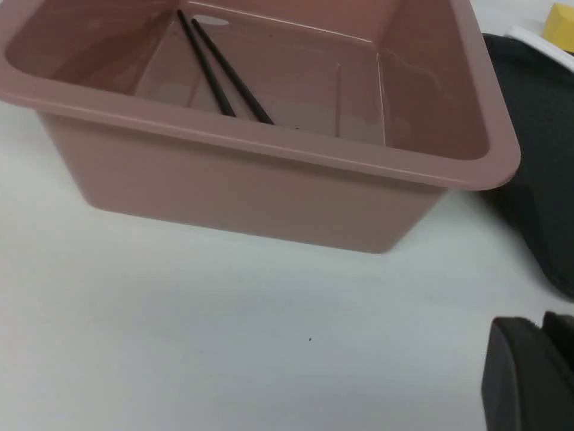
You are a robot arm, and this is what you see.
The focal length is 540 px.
**Question:** depth of the bin at <239, 180>
I need it in mm. Digits only.
**Answer:** 241

**Question:** At what distance from the camera does pixel <393, 406> appear in mm? Digits only.
**Answer:** 237

**Question:** What's the camera's distance to pixel <148, 379> in mm? Digits only.
**Answer:** 227

**Question:** Quick one: pixel <252, 162> or pixel <339, 43>, which is farther out from the camera?
**Answer:** pixel <339, 43>

